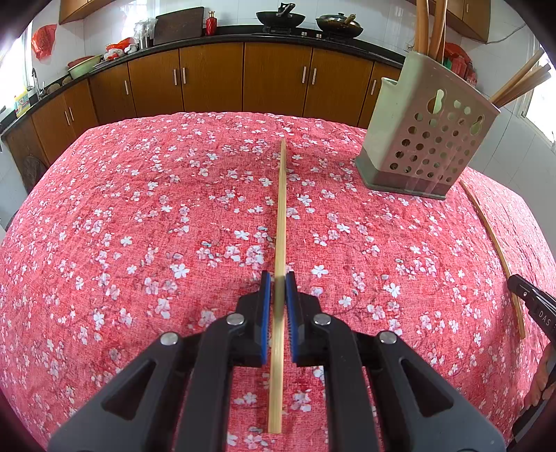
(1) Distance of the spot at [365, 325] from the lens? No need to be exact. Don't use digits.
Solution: Twelve centimetres
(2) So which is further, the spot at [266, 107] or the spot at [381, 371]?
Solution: The spot at [266, 107]
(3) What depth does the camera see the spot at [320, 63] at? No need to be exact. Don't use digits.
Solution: Ninety-five centimetres
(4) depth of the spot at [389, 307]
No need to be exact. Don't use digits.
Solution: Thirteen centimetres
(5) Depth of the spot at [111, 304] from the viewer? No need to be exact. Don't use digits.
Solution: Eleven centimetres
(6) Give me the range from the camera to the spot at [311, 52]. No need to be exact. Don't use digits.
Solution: Ninety centimetres
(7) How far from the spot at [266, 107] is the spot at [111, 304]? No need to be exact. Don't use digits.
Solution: One hundred thirty-four centimetres
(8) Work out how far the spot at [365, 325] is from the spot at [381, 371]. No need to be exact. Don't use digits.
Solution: Seven centimetres
